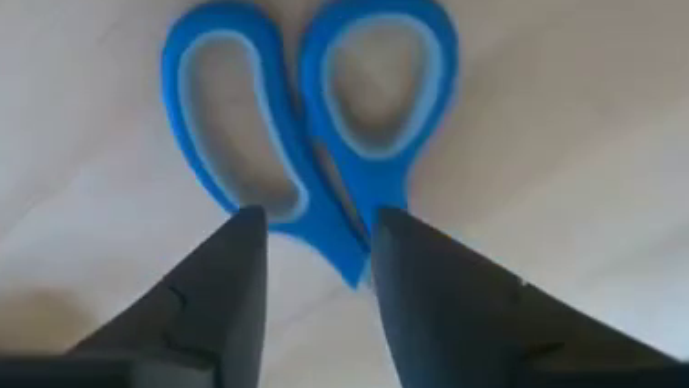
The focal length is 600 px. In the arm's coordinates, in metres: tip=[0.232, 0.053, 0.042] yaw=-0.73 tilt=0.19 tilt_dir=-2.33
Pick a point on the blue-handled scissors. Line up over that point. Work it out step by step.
Blue-handled scissors: at (309, 116)
Where the gripper would land: (298, 105)
Offset right in the image ≈ 0.003 m
Offset up in the image ≈ -0.004 m
Image right, in the arm's axes = (cos(yaw), sin(yaw)) = (cos(-0.73), sin(-0.73)) = (0.745, -0.667)
Image up, in the arm's axes = (-sin(yaw), cos(yaw)) = (0.667, 0.745)
Move = offset right * image right + offset up * image up = 0.003 * (0.745, -0.667) + (-0.004) * (0.667, 0.745) = (0.000, -0.005) m
Goal = tip + move = (0.232, 0.053) + (0.000, -0.005) = (0.232, 0.048) m
Length of the move = sqrt(0.000^2 + (-0.005)^2) = 0.005 m
Lined up already (within 0.02 m)? 0.005 < 0.02, so yes
